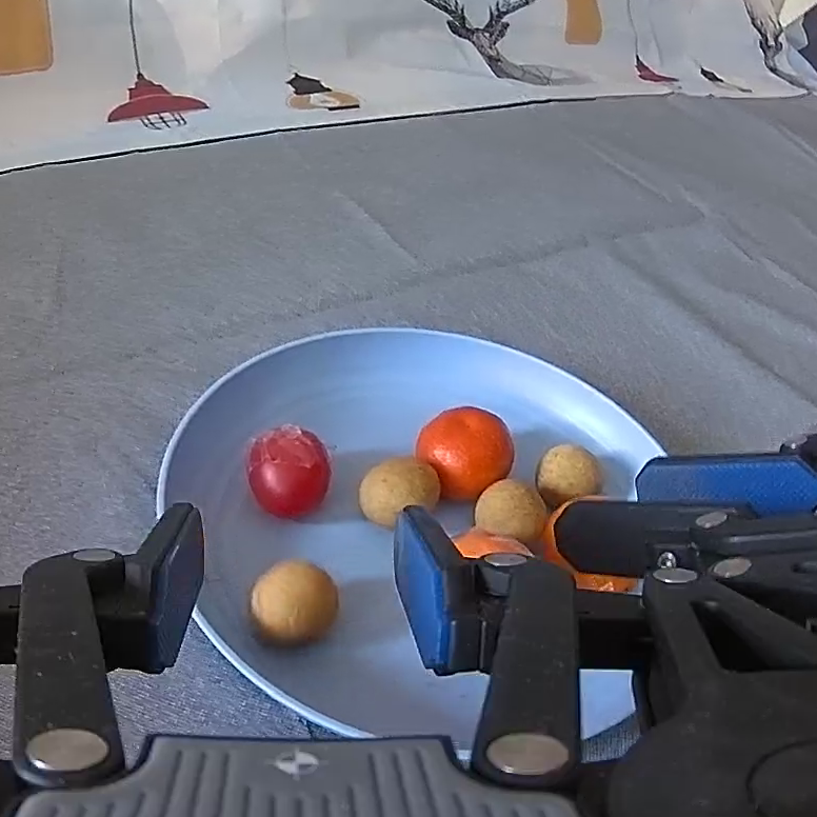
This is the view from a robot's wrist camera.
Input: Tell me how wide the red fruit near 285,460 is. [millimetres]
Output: 30 mm
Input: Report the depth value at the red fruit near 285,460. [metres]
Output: 0.274 m
